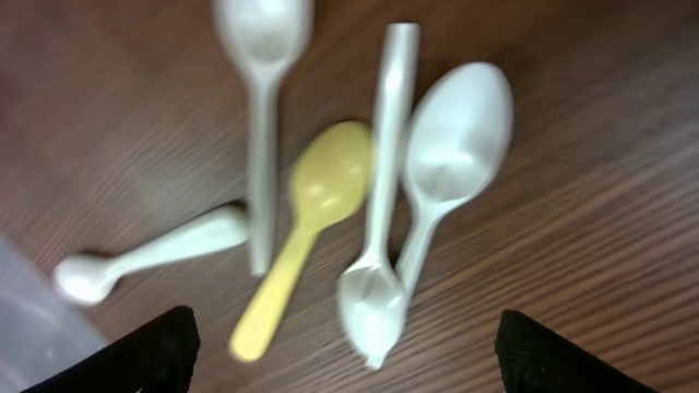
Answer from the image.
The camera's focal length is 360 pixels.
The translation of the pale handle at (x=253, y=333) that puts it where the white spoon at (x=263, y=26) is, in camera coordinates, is 1.9 cm to the right, 15.1 cm up and 5.8 cm back.
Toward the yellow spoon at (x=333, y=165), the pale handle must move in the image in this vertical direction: up.
